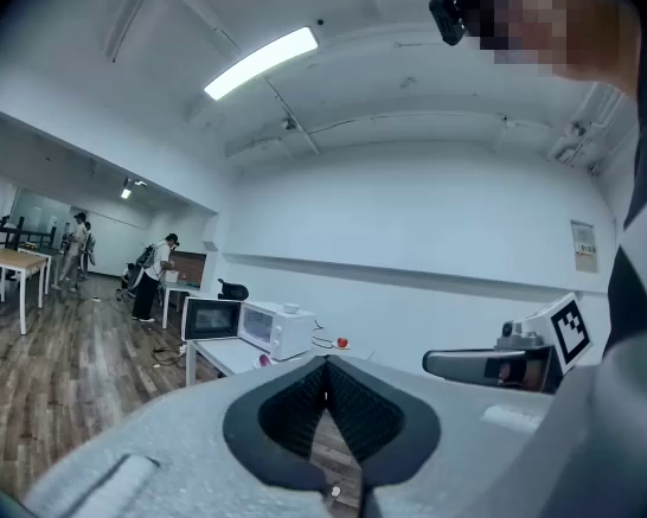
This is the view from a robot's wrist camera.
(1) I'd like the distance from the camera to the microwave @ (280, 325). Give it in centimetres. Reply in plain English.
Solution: The camera sees the microwave @ (280, 325) at a depth of 89.2 cm.
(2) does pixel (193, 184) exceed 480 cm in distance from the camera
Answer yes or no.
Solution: No
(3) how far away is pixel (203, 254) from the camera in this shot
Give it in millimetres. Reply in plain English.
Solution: From the viewpoint of this photo, pixel (203, 254) is 3229 mm away.
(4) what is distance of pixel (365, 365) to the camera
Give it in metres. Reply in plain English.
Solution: Pixel (365, 365) sits 0.090 m from the camera.
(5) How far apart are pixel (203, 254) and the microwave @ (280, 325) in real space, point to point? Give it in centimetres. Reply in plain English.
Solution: In the real scene, pixel (203, 254) and the microwave @ (280, 325) are separated by 322.7 cm, point to point.
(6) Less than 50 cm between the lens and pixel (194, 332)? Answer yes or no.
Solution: No
